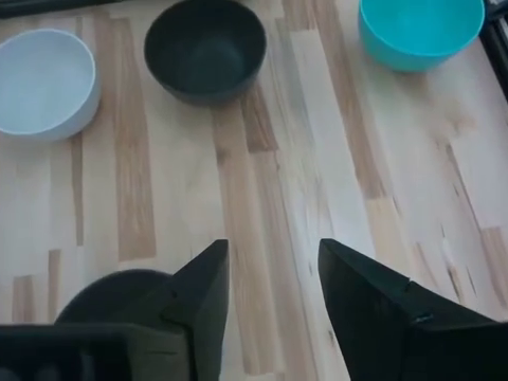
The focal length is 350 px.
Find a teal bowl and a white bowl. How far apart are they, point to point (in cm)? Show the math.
Teal bowl: pixel (415, 31), depth ≈ 47.5 cm
White bowl: pixel (36, 91), depth ≈ 47.8 cm
Gap across the image ≈ 53.6 cm
Depth gap = 47.8 - 47.5 = 0.3 cm
Total distance = √(gap across the image² + depth gap²) = √(53.6² + 0.3²) = 53.6 cm
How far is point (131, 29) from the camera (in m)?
0.522
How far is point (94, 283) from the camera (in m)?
0.308
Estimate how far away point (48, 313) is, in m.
0.404
